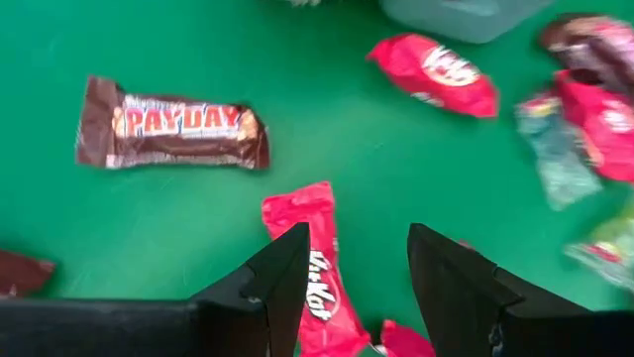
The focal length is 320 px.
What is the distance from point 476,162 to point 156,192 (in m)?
0.187

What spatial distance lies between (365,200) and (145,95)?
0.136m

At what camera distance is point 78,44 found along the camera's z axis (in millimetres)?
177

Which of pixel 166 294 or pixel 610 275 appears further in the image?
pixel 610 275

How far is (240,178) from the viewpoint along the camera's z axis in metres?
0.177

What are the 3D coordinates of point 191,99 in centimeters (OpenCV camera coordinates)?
(-7.1, -4.5, 17.8)

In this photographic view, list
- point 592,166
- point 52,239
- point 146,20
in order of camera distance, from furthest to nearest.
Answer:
point 592,166, point 146,20, point 52,239

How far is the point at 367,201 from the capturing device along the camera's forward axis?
185mm

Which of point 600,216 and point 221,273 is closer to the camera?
point 221,273

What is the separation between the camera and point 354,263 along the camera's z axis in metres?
0.178

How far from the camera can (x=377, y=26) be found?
0.204 metres

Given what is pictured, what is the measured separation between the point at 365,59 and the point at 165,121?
122 millimetres

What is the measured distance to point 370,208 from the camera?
18.4 centimetres

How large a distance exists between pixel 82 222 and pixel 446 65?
210mm

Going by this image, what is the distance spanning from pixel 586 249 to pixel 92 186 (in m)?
0.285

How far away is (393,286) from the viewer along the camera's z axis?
179 mm

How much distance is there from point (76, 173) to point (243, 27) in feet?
0.402

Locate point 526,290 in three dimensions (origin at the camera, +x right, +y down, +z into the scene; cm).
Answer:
(4.0, 2.1, 6.2)

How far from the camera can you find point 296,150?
0.603 ft

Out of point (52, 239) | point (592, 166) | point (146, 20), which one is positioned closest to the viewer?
point (52, 239)

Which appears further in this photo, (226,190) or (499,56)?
(499,56)

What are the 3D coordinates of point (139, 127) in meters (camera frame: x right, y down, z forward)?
(-0.095, -0.028, 0.167)

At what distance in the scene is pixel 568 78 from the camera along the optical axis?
20.4cm
